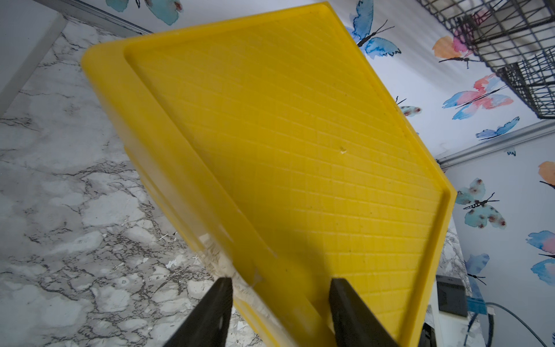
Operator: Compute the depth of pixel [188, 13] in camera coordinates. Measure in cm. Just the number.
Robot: 31.8
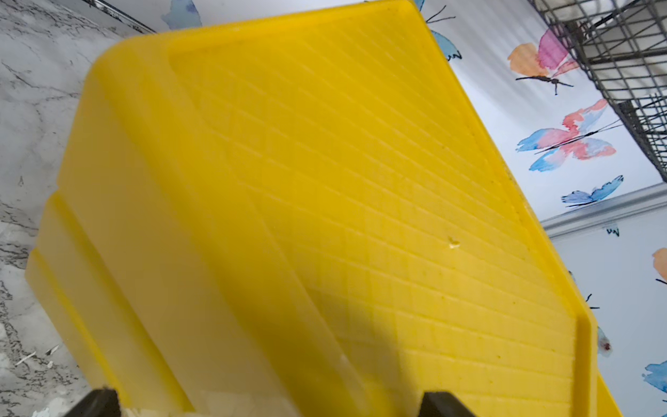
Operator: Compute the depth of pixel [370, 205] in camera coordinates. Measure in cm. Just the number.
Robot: 11.6
